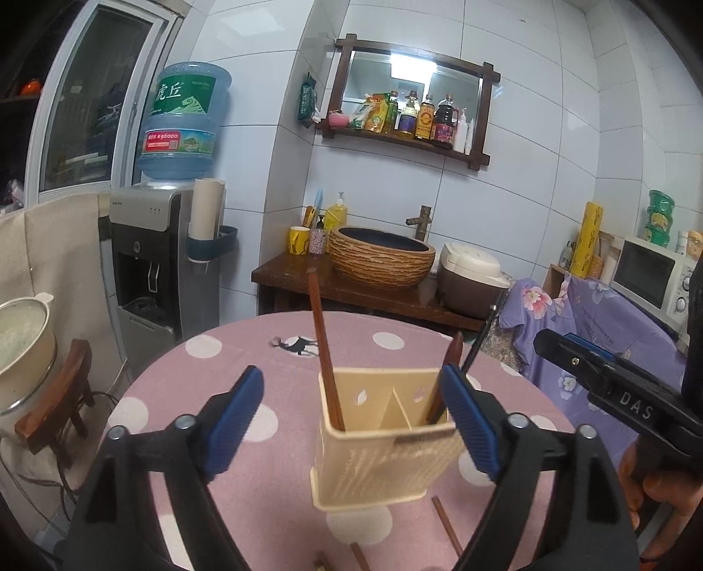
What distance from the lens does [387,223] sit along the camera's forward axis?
117.8 cm

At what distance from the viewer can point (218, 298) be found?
3.143 ft

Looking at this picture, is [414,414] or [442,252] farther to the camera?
[442,252]

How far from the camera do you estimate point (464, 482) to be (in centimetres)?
26.7

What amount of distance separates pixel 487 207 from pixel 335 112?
801mm

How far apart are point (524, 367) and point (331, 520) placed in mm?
784

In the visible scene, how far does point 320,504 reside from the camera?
221mm

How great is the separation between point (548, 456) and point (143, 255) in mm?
904

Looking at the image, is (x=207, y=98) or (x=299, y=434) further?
(x=207, y=98)

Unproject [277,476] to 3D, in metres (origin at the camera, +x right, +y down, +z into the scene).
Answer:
(-0.085, 0.207, 0.248)

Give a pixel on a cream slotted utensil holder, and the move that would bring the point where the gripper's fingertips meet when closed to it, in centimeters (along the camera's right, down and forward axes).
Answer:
(387, 466), offset (2.9, 10.5, 5.7)

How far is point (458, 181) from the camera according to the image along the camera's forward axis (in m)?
1.07

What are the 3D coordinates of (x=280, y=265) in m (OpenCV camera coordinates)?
(-0.254, -0.101, 0.925)

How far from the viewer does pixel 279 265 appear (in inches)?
36.76

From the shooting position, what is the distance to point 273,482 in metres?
0.24

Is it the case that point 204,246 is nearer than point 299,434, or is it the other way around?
point 299,434

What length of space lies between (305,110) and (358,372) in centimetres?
93.0

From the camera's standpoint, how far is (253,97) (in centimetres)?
67.9
